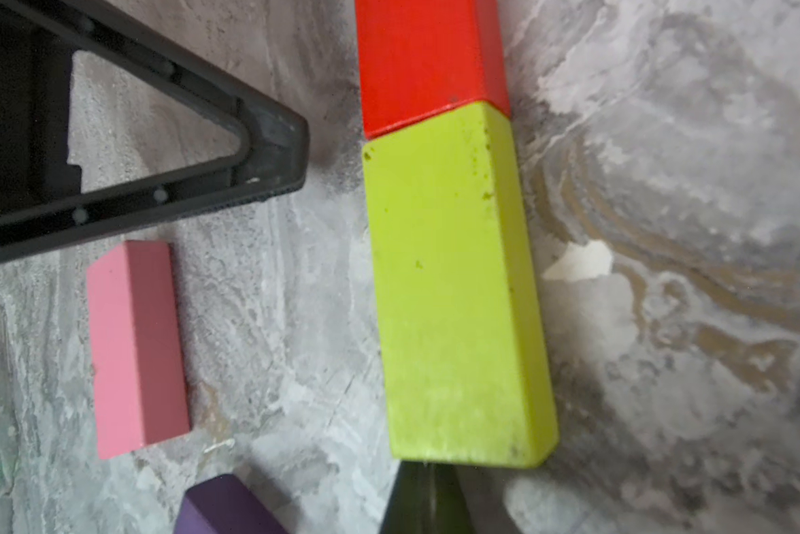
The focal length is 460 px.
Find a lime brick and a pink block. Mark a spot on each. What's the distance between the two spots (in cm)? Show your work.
Lime brick: at (465, 368), depth ≈ 8.2 cm
Pink block: at (139, 385), depth ≈ 13.7 cm
Offset in the image plane ≈ 9.5 cm
Depth offset = 13.7 - 8.2 = 5.5 cm
Straight-line distance = √(offset in the image plane² + depth offset²) = √(9.5² + 5.5²) = 11.0 cm
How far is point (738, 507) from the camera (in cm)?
7.1
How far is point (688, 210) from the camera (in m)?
0.079
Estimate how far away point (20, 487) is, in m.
0.204
